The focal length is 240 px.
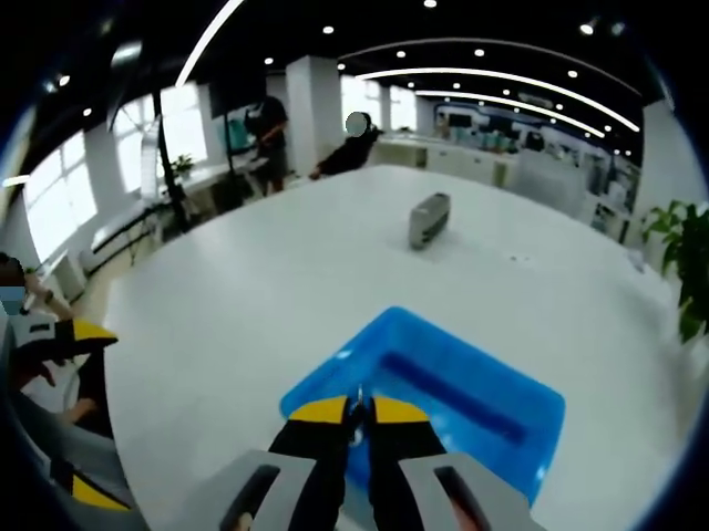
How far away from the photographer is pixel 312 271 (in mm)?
329

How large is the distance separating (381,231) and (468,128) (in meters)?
4.172

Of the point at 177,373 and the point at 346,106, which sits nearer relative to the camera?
the point at 177,373

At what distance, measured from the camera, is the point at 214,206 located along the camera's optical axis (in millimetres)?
2013

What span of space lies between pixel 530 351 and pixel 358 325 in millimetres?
197

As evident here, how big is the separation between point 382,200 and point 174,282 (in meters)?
0.496

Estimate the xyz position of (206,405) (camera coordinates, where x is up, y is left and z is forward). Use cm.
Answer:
(-11.7, 14.2, 16.6)

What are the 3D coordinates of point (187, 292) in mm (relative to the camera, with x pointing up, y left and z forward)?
(-18, 266, 300)

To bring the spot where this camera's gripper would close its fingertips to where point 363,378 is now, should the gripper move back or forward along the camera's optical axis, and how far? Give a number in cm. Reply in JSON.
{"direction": "forward", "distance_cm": 6.5}

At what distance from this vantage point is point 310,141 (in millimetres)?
2833

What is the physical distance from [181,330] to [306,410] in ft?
0.858

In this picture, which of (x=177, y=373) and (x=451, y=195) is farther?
(x=451, y=195)

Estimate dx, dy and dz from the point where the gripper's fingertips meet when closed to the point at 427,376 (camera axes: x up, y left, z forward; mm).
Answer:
(-21, -56, 60)

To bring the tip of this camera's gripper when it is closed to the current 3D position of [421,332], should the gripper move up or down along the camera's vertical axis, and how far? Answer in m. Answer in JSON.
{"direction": "up", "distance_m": 0.021}

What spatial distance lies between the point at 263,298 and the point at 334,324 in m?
0.107

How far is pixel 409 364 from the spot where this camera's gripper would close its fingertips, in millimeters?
82

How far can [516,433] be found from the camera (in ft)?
0.431

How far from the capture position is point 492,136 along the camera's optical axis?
9.805 feet

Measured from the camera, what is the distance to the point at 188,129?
2234mm

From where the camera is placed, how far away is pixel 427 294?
0.925ft

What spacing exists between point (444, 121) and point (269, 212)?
4.305 metres

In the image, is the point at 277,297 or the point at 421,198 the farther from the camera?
the point at 421,198

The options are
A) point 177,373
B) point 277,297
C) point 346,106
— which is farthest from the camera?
point 346,106

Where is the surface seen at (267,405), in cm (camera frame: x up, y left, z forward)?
(-10.8, 7.8, 17.4)

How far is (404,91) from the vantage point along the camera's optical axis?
3838mm

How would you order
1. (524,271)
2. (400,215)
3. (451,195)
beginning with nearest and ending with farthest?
(524,271), (400,215), (451,195)

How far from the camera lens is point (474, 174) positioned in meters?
1.872
